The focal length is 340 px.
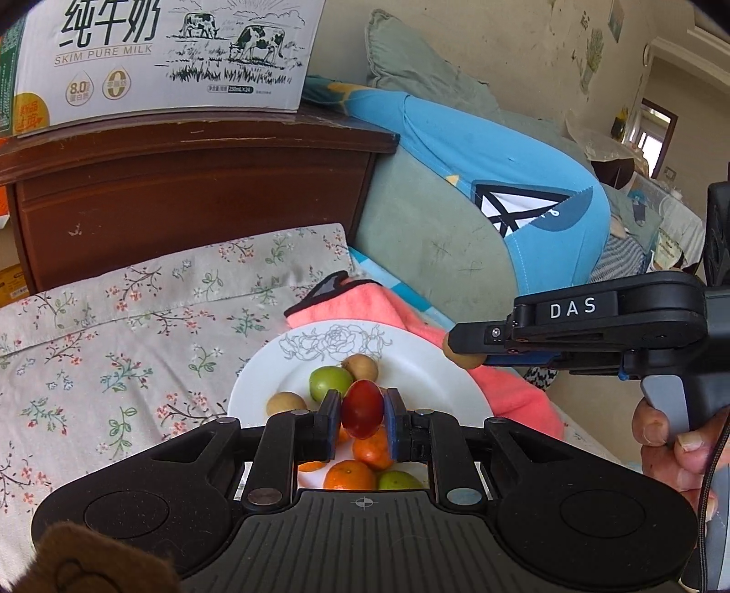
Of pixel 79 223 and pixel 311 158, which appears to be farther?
pixel 311 158

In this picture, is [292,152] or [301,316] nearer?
[301,316]

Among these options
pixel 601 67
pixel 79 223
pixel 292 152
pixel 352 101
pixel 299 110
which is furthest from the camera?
pixel 601 67

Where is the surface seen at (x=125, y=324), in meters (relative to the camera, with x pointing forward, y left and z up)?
(0.266, 0.229, -0.009)

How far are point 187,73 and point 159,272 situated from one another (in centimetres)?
21.2

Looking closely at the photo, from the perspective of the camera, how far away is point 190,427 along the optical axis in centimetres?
21.1

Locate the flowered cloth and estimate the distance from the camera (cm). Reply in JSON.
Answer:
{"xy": [137, 319], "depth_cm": 27.6}

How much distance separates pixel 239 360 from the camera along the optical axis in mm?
274

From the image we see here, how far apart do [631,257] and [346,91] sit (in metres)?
1.40

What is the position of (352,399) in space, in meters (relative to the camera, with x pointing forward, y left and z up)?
(0.142, 0.006, -0.036)

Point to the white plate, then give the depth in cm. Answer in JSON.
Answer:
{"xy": [411, 351], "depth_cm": 30.3}

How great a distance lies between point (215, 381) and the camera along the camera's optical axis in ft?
0.81

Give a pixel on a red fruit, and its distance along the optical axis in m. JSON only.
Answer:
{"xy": [363, 408], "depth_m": 0.140}

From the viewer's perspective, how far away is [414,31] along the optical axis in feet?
2.02

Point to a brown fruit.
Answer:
(461, 358)

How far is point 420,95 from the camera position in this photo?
61.4 cm

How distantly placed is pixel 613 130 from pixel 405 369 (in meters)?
2.96

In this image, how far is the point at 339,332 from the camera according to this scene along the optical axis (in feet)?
0.99

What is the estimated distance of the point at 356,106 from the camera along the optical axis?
18.05 inches

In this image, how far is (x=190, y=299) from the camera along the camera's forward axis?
0.32 metres

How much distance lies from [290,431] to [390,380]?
0.20m
